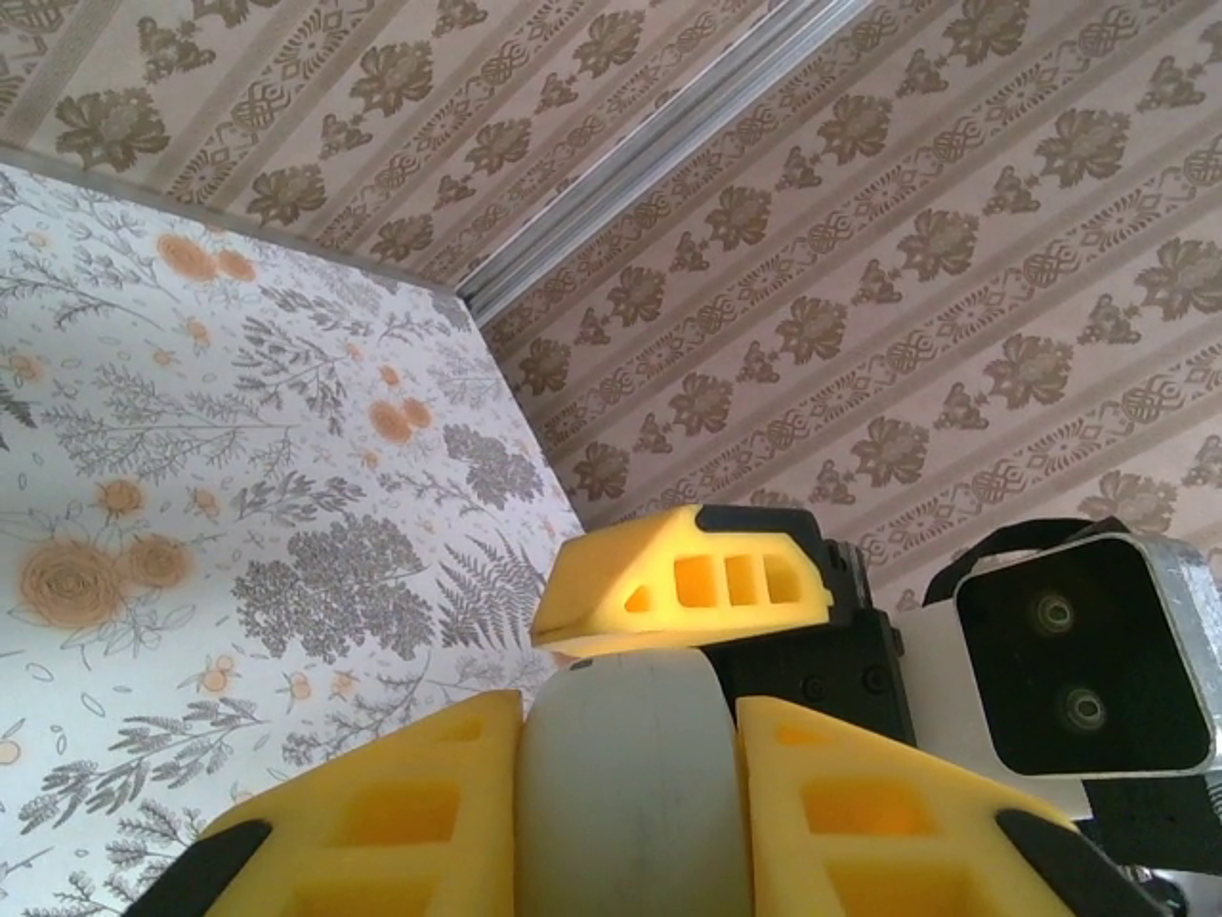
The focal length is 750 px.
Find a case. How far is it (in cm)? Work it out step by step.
Position in the image: (621, 803)
Opposite edges: (520, 784), (737, 784)
Size in pixels = 737 − 520 = 217 px
Real size ≈ 2.1 cm
Depth = focal length × real size / size in pixels = 750 × 2.1 / 217 = 7.3 cm
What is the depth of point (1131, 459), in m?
0.617
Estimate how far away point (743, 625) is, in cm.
14.7
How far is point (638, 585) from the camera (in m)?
0.137
